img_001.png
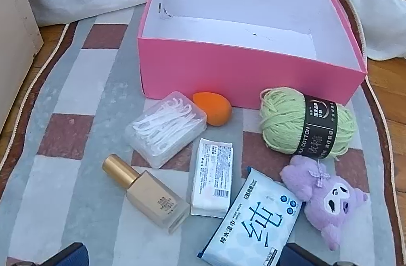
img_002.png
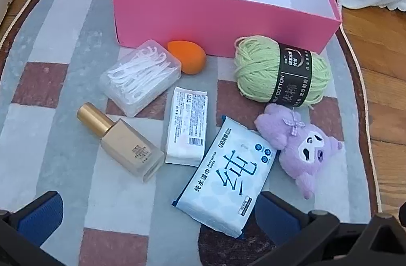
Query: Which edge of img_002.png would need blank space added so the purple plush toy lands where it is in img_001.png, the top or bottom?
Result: top
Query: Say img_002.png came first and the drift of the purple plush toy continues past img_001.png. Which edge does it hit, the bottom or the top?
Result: the bottom
